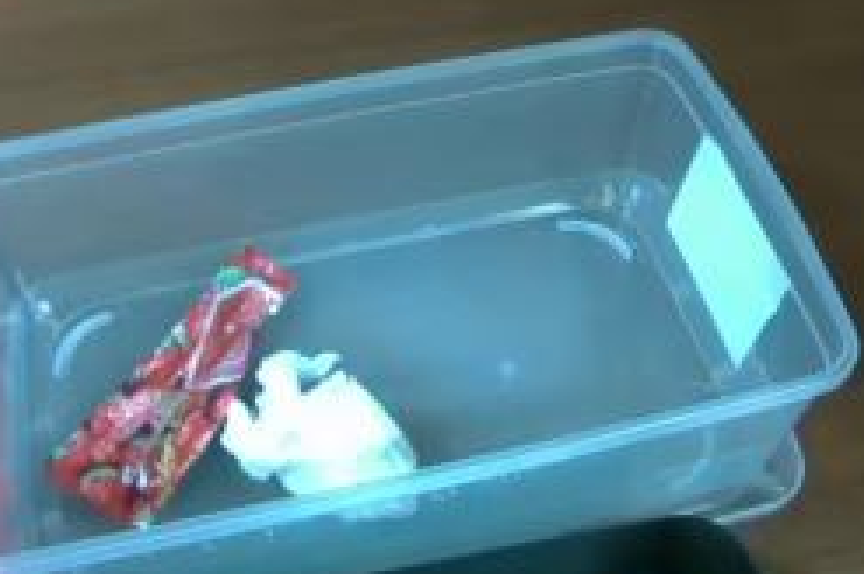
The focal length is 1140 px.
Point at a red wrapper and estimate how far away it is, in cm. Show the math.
Location: (120, 463)
Endpoints: (91, 501), (291, 277)
Size in the image = √((291 − 91)² + (501 − 277)²) = 300 px
True size ≈ 12.9 cm
Distance from the camera = focal length × true size / size in the image = 1140 × 12.9 / 300 = 49.0 cm
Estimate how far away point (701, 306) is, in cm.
49.6
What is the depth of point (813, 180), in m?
0.574
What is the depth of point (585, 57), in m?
0.480
